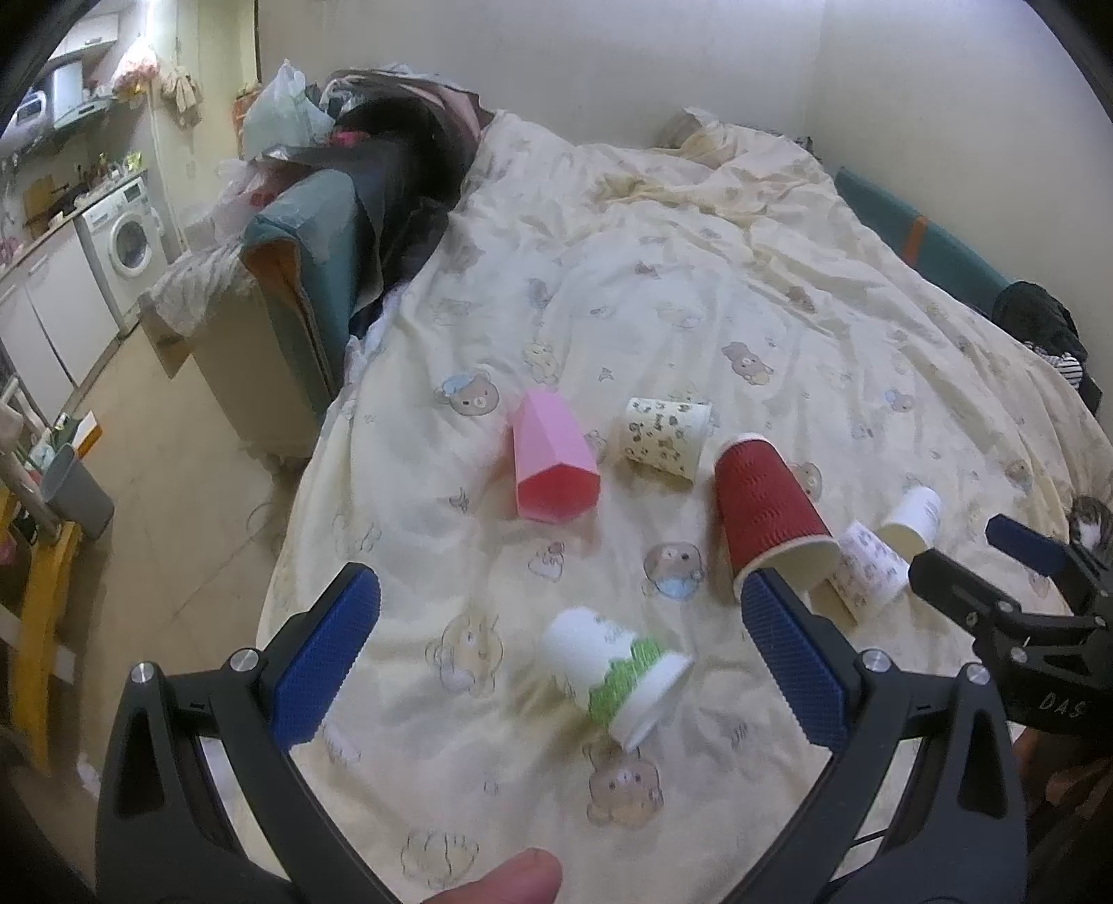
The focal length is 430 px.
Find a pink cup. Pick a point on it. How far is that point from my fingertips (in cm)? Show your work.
Where the fingertips would meet: pixel (558, 558), depth ≈ 13.1 cm
Pink cup: pixel (554, 462), depth ≈ 29.5 cm
Ahead = object depth − fingertip depth = 29.5 − 13.1 = 16.4 cm
Right of the fingertips ≈ -0.3 cm
Down from the fingertips ≈ -2.4 cm
Total distance = √(ahead² + right² + down²) = √(16.4² + (-0.3)² + (-2.4)²) = 16.6 cm
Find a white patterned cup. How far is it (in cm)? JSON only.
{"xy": [624, 679], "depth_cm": 20.3}
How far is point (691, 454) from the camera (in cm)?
33.2
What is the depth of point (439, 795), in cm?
18.6
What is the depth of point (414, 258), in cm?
59.4
